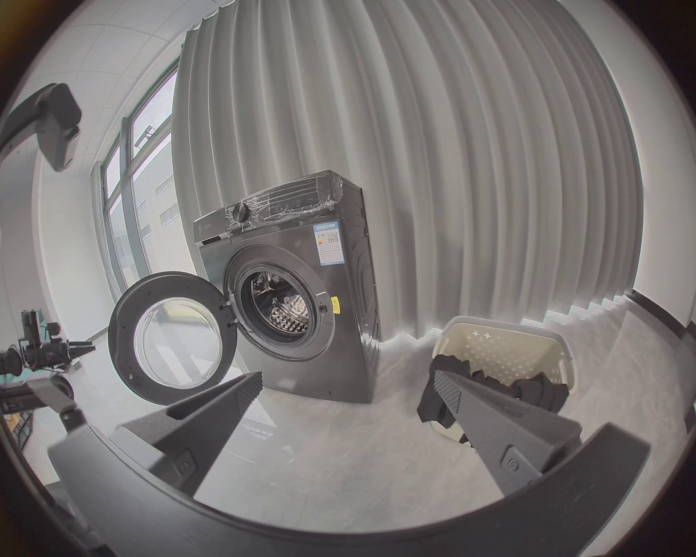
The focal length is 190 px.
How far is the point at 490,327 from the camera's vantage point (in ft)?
1.69

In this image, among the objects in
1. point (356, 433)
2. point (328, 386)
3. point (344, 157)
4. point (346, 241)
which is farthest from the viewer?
point (344, 157)

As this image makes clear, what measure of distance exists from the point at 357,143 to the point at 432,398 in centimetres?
96.0

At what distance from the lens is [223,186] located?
0.90 meters

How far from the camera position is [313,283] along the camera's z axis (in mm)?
540

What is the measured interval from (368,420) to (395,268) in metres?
0.70

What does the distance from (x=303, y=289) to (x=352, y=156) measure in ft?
2.11

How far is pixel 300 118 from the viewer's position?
30.55 inches

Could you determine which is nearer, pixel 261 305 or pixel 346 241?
pixel 346 241

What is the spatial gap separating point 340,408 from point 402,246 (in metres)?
0.79

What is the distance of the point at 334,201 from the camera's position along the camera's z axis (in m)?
0.44

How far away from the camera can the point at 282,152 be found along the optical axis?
2.738 feet

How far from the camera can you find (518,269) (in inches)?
30.80

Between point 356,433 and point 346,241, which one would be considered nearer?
point 346,241

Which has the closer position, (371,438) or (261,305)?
(371,438)

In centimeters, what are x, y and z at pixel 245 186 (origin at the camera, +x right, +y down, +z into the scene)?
(-56.0, -50.2, 88.4)

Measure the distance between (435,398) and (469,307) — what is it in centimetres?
72.4

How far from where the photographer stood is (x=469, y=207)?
728 mm

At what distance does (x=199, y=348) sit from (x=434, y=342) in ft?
3.60

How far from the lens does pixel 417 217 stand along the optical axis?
2.595 ft

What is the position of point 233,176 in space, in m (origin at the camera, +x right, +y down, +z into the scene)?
(-0.662, -0.590, 0.903)

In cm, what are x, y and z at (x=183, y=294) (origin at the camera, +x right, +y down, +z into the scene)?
(-53.5, 5.3, 49.2)

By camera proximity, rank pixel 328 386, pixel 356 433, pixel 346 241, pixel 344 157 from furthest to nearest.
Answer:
pixel 344 157 → pixel 328 386 → pixel 356 433 → pixel 346 241
